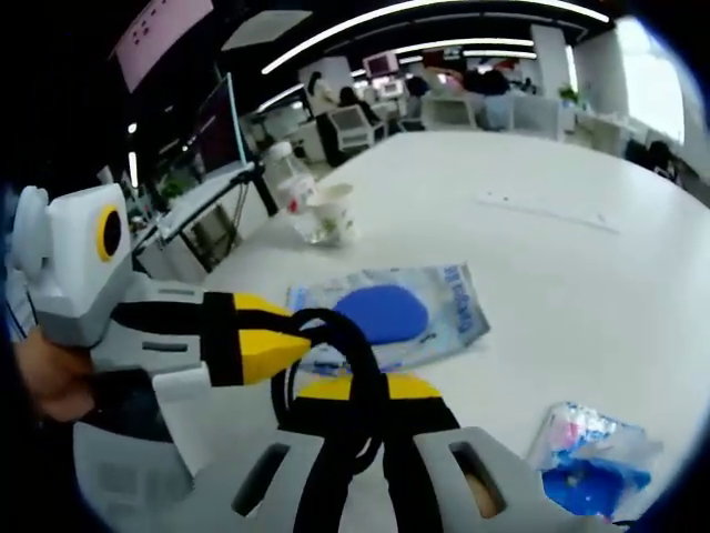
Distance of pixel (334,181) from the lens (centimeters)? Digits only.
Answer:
62.3
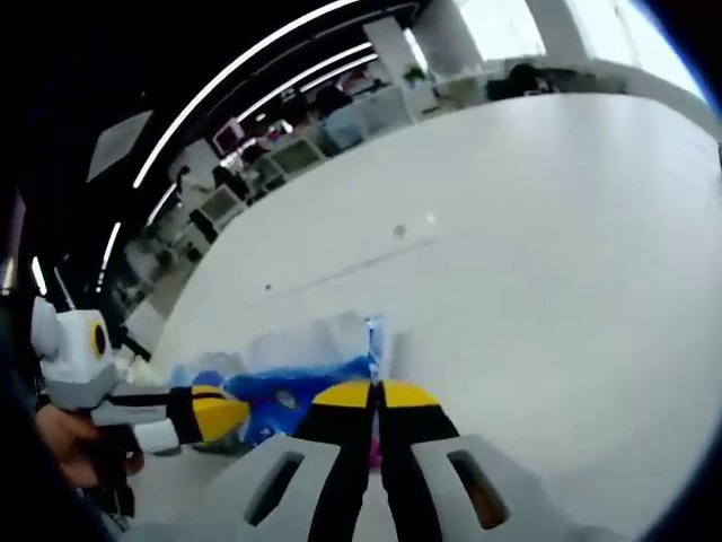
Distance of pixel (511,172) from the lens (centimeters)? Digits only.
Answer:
26.0
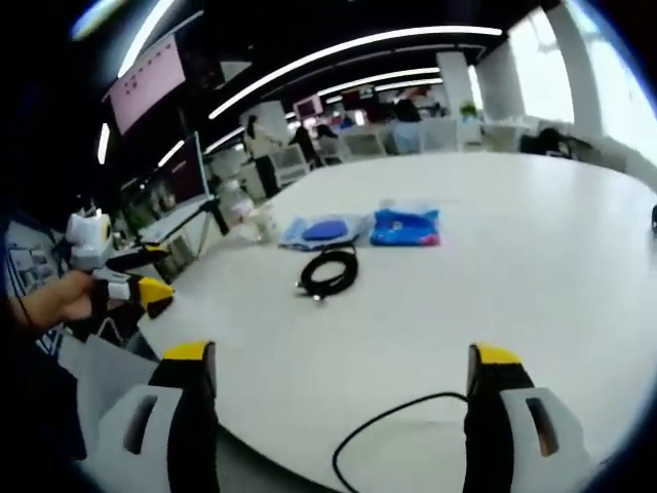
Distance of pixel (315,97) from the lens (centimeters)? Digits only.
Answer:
280.3
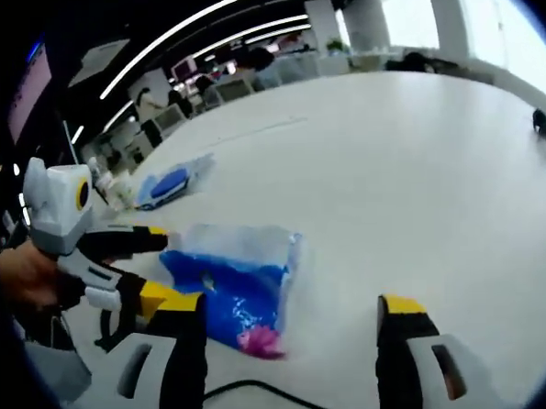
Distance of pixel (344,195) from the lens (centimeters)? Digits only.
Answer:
20.2
